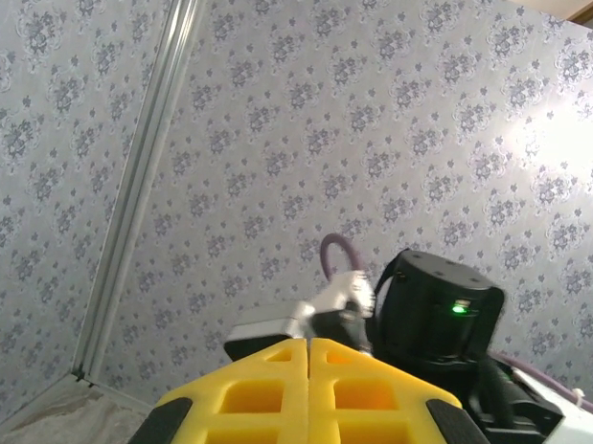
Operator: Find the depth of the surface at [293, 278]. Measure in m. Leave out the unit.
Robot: 0.733
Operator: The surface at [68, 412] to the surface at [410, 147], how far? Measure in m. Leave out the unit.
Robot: 0.784
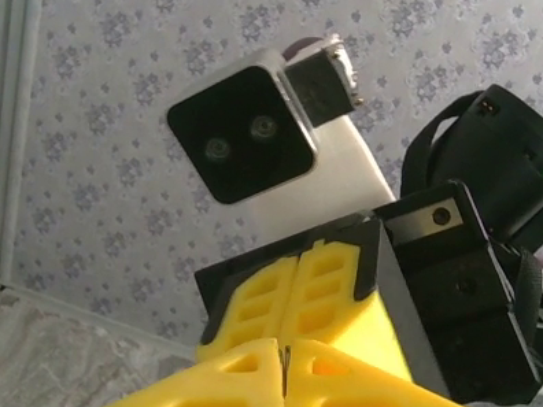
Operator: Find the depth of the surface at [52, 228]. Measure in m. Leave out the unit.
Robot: 0.844
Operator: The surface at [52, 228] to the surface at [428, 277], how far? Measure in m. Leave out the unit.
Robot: 0.772
